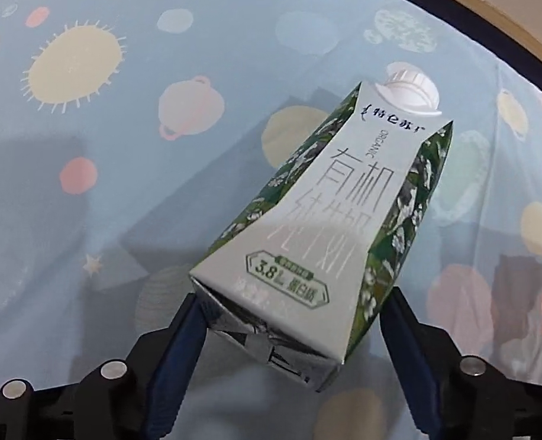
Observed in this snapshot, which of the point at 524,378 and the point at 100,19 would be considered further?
the point at 100,19

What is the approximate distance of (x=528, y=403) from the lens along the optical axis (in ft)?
0.201

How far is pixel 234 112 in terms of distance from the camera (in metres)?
0.181

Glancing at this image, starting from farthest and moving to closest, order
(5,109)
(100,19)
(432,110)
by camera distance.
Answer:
(100,19)
(5,109)
(432,110)

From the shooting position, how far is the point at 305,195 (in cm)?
10.8

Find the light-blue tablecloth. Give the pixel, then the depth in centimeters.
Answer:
(65, 232), 14.5 centimeters

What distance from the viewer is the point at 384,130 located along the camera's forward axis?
12.5 cm

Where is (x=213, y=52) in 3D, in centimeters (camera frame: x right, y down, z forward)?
(-3.5, -9.7, 19.4)

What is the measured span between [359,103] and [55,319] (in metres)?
0.154

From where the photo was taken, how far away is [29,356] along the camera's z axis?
12.2 centimetres

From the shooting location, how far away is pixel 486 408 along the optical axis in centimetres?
5.8

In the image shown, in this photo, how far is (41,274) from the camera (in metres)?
0.136

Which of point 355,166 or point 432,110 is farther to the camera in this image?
point 432,110

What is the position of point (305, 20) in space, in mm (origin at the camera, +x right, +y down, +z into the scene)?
(22, -132, 216)

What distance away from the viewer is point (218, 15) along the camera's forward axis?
8.14 inches

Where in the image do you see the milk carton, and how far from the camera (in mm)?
(331, 226), 101 mm

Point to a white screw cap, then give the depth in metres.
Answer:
(408, 93), 0.140 metres

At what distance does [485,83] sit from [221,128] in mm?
197

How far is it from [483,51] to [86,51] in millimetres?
297

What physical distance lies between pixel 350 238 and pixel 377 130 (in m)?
0.048
